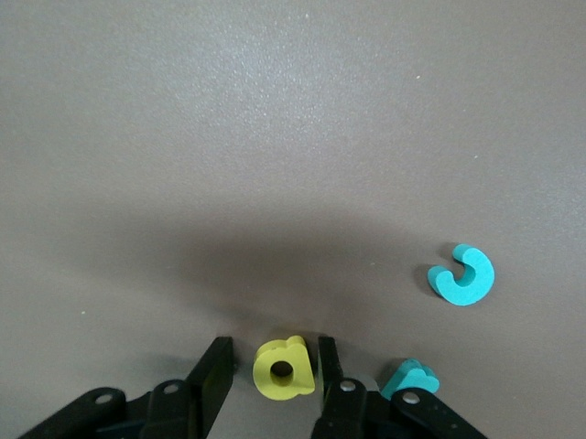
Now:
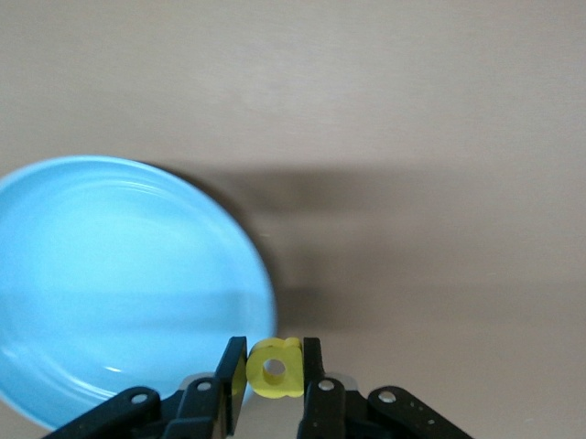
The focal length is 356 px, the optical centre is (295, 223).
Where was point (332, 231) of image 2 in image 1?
out of view
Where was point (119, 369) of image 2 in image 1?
out of view
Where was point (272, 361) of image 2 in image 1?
moved
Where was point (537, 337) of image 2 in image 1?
[291, 209]
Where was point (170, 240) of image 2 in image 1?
out of view
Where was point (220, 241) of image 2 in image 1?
out of view
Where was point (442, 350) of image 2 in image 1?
[124, 174]
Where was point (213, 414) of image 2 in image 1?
on the gripper
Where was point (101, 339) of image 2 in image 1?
out of view
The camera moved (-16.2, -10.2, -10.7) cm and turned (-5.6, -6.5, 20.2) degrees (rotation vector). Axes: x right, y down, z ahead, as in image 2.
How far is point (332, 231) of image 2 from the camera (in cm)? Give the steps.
Match in image 1: out of view, so can't triangulate
Depth ≈ 23.1 cm
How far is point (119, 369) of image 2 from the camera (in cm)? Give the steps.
Match in image 1: out of view, so can't triangulate
Depth ≈ 25.0 cm
